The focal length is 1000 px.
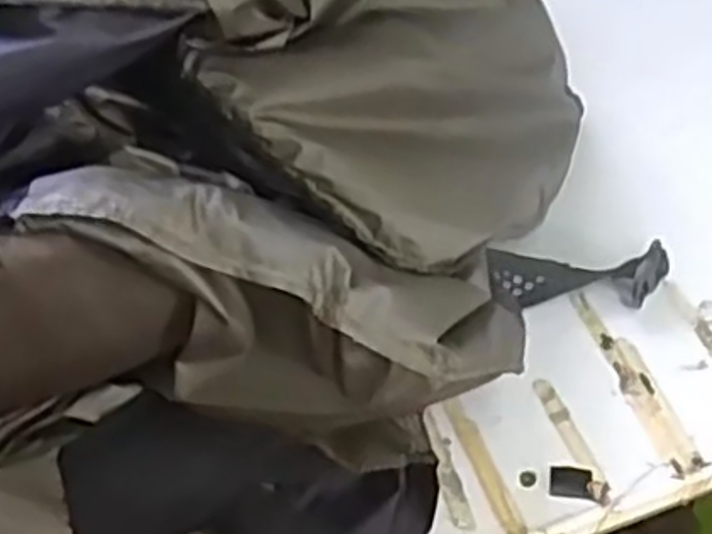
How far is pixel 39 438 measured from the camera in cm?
43.5

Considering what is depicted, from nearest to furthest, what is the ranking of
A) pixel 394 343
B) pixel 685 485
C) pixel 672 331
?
pixel 394 343 → pixel 685 485 → pixel 672 331

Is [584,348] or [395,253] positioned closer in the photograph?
[395,253]

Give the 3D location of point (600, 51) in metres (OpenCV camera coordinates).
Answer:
(0.161, -0.142, 0.647)

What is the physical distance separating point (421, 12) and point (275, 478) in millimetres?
230

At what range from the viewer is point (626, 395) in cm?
49.3

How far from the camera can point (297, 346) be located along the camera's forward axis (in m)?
0.40

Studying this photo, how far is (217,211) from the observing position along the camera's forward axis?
37.4cm

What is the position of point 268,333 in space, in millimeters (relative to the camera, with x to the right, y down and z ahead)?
(-35, 27, 407)

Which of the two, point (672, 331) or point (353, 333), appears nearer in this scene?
point (353, 333)

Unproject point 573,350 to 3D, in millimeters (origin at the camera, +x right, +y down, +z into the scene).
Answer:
(113, 43, 511)

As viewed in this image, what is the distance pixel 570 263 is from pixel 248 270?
0.23m

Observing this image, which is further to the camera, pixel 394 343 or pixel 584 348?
pixel 584 348

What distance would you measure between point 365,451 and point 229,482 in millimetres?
60

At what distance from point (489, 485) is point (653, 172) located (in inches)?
9.06

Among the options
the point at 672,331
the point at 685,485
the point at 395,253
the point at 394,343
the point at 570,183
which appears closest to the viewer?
the point at 394,343

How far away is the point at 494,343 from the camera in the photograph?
406 mm

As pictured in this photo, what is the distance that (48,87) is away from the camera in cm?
38.9

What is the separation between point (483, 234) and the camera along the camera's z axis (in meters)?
0.44

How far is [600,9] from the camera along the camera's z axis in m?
0.68

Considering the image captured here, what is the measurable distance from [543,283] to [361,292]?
19.0 cm

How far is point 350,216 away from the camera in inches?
16.33

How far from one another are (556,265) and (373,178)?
160mm
